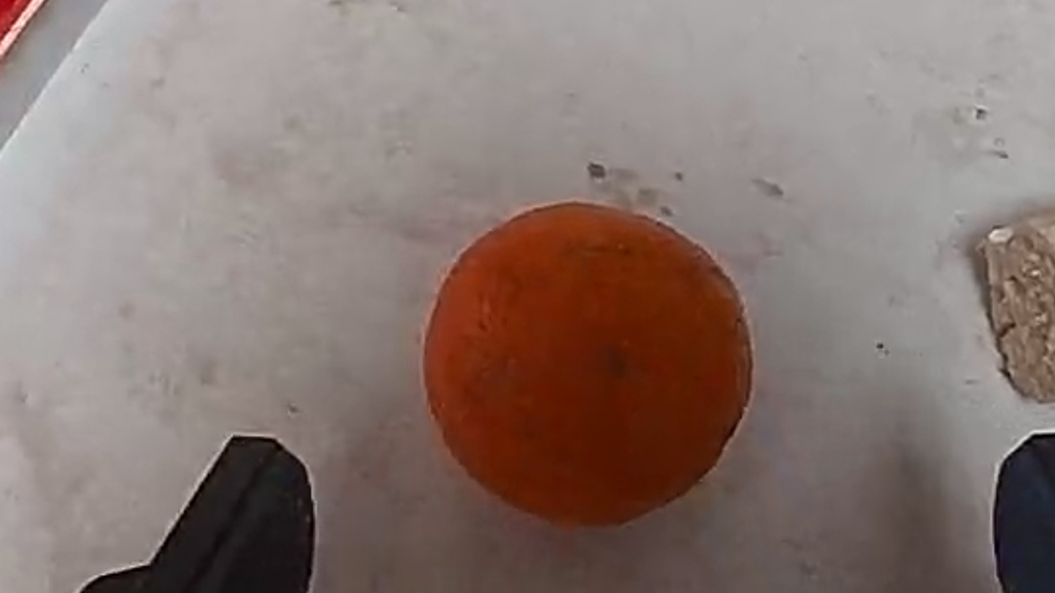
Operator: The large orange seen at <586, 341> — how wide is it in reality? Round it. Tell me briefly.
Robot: Close to 4cm.
